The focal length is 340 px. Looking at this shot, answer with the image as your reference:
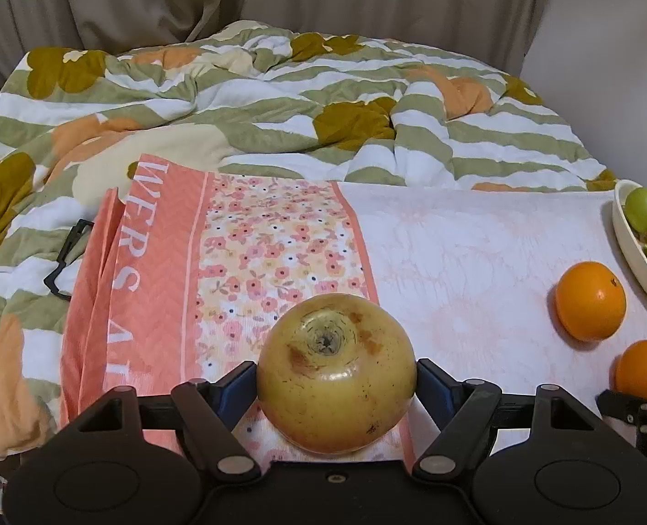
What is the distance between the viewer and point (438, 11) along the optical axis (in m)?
1.029

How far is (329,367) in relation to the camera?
11.8 centimetres

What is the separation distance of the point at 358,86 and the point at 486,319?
27.16 inches

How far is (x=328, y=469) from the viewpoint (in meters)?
0.060

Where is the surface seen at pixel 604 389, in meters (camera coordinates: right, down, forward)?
(0.206, 0.089, 0.175)

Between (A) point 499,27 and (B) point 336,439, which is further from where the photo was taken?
(A) point 499,27

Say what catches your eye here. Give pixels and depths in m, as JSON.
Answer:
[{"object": "black clip", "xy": [61, 261], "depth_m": 0.430}, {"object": "yellow apple", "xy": [337, 373], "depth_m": 0.117}]

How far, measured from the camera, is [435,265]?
8.92 inches

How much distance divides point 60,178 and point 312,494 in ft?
2.212

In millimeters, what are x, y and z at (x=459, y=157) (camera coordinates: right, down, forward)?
(274, -219, 639)

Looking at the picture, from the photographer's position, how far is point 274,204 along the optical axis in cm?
26.4

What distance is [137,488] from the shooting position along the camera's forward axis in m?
0.046

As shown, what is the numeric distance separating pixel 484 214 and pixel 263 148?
16.63 inches

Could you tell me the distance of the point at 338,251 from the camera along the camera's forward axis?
0.745ft

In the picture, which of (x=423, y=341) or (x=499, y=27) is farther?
(x=499, y=27)

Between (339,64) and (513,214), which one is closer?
(513,214)

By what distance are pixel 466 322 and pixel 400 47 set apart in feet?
3.567

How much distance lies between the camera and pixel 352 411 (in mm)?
115
